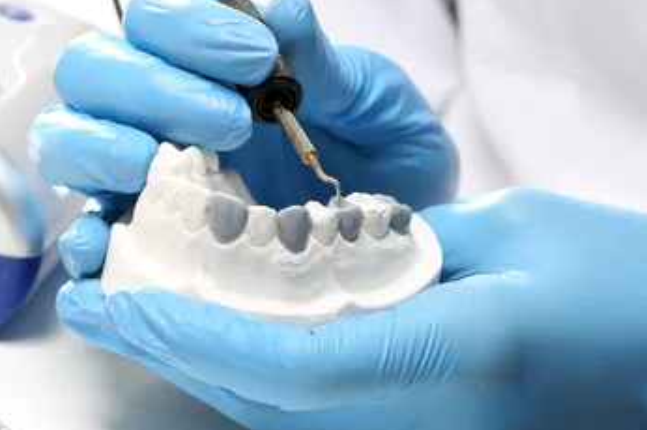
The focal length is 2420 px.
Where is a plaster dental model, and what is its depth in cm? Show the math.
Location: (268, 245)
Edge pixels: (115, 227), (440, 268)
Apparent span = sqrt((440 - 115)^2 + (268 - 227)^2) = 328 px
Actual span ≈ 7.3 cm
Distance from the camera = focal length * actual span / apparent span = 2420 * 7.3 / 328 = 53.9 cm
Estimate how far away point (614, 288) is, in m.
0.582
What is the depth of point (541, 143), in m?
0.740
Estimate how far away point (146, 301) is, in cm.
53.8
